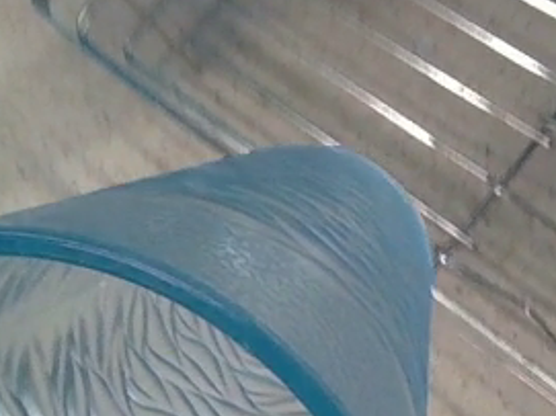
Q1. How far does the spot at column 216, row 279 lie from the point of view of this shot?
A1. 0.083 meters

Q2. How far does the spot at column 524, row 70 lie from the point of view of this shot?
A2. 0.407 meters

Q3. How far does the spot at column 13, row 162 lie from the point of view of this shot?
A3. 0.492 meters

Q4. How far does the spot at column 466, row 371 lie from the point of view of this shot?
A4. 0.365 meters

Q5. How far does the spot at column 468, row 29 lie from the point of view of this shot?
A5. 0.426 meters

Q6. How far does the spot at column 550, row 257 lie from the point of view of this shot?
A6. 0.370 meters

